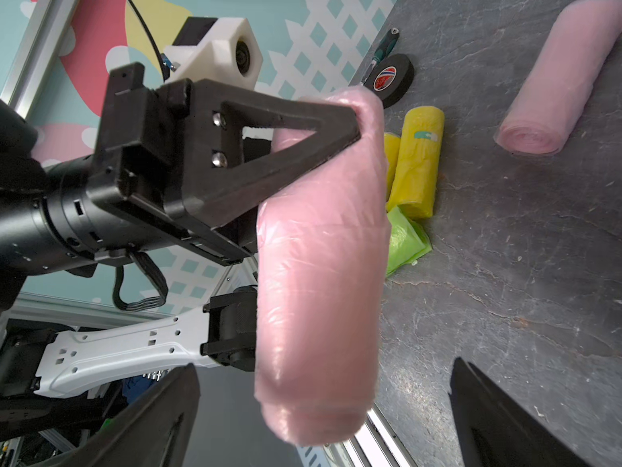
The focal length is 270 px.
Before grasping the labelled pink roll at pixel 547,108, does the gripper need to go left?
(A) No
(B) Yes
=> A
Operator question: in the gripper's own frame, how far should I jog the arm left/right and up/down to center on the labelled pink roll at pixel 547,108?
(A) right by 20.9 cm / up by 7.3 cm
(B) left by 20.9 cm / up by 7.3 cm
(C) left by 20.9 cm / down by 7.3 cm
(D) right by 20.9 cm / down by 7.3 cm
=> A
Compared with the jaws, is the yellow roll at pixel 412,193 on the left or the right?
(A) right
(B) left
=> A
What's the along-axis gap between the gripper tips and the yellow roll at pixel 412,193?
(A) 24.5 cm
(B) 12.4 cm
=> A
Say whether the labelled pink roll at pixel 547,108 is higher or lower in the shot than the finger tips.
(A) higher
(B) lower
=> A
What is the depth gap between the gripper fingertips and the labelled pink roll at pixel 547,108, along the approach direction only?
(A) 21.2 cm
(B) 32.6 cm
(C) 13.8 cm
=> A
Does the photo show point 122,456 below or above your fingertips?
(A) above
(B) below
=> B
